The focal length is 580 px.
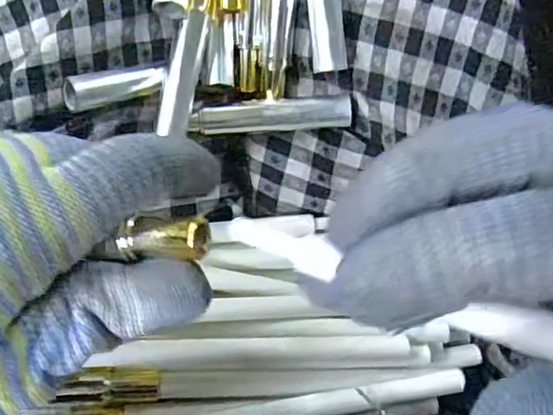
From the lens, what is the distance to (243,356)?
244mm

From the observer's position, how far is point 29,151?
0.485 feet

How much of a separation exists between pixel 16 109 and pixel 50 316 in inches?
4.64

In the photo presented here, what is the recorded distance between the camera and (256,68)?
10.42 inches

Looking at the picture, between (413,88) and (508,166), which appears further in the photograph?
(413,88)

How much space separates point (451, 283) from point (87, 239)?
0.279ft

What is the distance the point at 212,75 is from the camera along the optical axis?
0.826 feet

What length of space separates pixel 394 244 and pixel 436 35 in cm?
16.7

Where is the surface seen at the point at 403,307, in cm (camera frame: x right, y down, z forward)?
(2.4, 1.9, 11.9)

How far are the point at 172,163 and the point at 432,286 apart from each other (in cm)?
7.8

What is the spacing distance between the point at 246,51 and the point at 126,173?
0.435 feet

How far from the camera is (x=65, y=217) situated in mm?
137

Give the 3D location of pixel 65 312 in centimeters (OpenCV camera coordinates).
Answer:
(-5.5, 2.7, 15.0)

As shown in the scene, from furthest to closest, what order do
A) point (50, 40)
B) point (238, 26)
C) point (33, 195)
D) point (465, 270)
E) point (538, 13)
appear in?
point (538, 13), point (238, 26), point (50, 40), point (33, 195), point (465, 270)

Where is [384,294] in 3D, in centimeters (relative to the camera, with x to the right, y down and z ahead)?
(2.1, 1.7, 12.1)

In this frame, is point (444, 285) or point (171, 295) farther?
point (171, 295)

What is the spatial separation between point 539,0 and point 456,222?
2.243 feet

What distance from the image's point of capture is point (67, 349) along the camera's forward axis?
0.491 feet

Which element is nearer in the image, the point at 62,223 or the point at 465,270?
the point at 465,270

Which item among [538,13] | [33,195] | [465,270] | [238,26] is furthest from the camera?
[538,13]

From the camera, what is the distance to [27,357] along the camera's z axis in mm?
145

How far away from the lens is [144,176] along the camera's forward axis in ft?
0.493

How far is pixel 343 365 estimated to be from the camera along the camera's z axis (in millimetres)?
239
